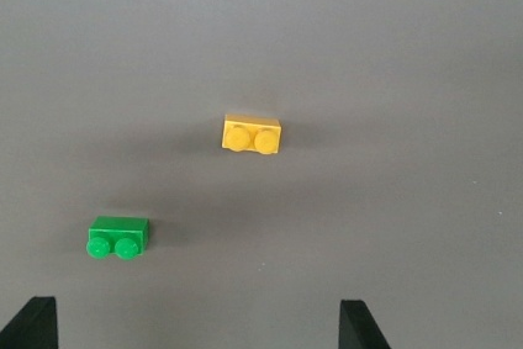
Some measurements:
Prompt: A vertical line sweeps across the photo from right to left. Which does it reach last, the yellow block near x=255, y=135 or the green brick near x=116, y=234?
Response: The green brick

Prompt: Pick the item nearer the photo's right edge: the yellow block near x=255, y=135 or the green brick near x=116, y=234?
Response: The yellow block

